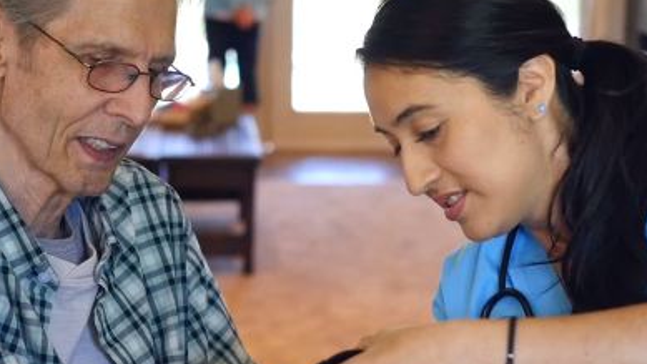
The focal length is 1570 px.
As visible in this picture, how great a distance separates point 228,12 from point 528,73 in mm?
6852

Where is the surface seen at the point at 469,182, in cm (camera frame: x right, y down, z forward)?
(15, 0, 156)

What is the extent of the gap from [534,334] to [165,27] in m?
0.61

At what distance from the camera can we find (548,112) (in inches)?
63.7

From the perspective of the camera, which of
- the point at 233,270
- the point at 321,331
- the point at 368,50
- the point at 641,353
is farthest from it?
the point at 233,270

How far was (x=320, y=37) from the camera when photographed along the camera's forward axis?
8.97 metres

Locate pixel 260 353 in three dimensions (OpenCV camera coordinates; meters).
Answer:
(-0.19, 0.52, 4.76)

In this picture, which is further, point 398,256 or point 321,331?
point 398,256

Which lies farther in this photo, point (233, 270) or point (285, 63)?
point (285, 63)

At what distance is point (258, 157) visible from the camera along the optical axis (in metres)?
5.55

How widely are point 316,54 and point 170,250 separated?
7149 mm

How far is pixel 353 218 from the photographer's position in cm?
694

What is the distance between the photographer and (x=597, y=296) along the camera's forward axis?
160 cm

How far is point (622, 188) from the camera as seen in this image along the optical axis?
1.61m

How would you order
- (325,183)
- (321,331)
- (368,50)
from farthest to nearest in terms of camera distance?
(325,183), (321,331), (368,50)

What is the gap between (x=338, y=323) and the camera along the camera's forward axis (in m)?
5.14

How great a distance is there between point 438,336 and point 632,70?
1.59 feet

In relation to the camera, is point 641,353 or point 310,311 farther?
point 310,311

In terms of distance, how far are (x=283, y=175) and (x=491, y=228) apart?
6.53 metres

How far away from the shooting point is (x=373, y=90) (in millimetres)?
1573

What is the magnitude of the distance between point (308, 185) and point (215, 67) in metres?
0.74

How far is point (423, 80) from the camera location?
1.53 metres

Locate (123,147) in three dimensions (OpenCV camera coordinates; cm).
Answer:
(-21, -4, 171)
